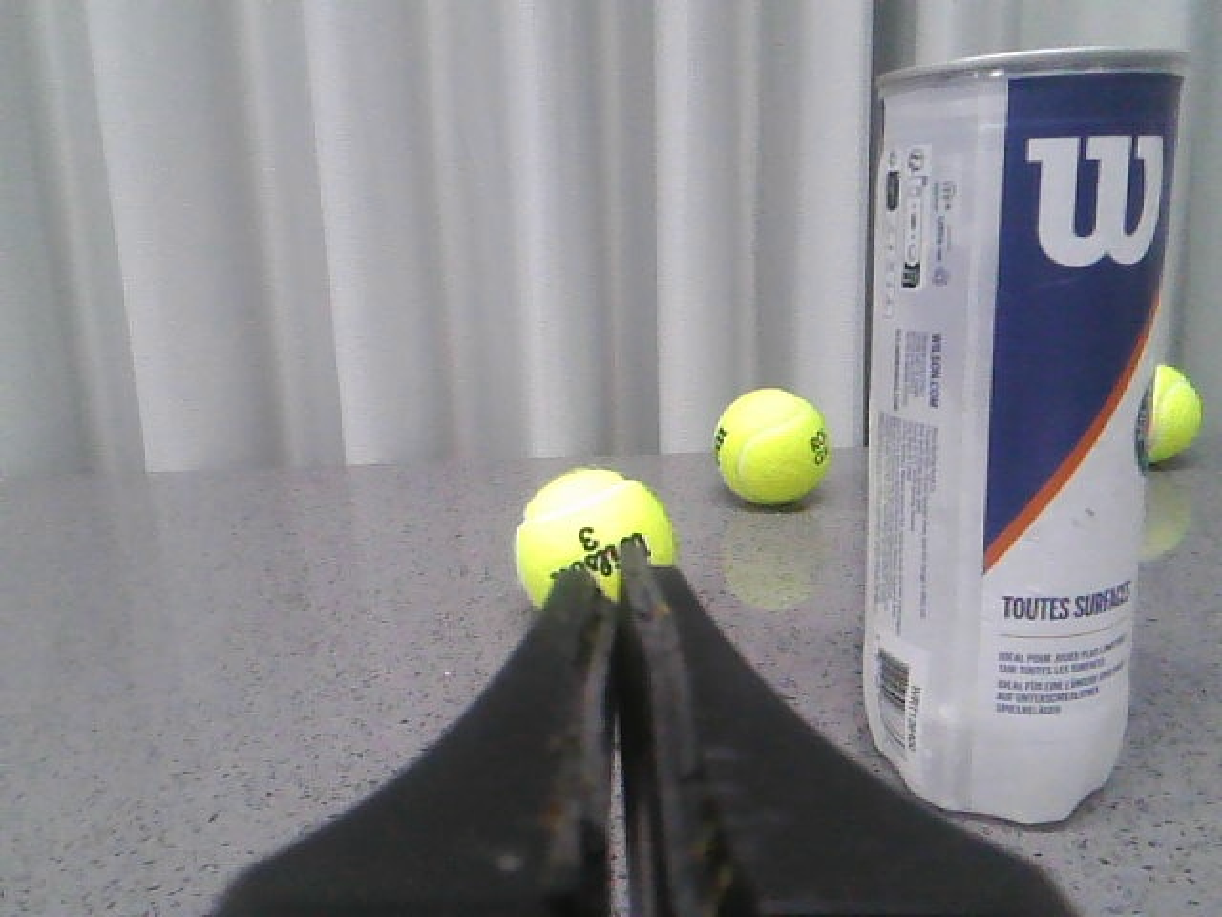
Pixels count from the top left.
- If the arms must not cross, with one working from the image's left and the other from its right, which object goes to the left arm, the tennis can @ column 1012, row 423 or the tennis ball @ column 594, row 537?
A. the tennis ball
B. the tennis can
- A.
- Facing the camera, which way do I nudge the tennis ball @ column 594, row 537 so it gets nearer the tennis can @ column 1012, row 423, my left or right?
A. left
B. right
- A.
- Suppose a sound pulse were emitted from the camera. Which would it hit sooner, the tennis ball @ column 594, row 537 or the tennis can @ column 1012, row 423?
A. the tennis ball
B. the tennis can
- B.
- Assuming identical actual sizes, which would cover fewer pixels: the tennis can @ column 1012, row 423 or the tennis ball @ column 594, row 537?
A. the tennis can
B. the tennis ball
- B.
